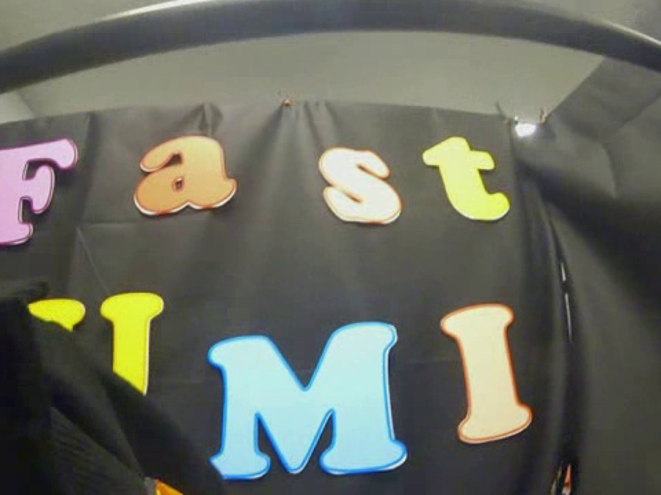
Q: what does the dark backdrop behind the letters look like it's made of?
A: It looks like thin black fabric or plastic sheeting, with creases and folds.
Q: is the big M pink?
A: No, it's light blue.
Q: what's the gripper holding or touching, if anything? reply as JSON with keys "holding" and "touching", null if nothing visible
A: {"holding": null, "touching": null}
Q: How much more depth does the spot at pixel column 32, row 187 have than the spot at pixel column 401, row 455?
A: about 7.5 inches
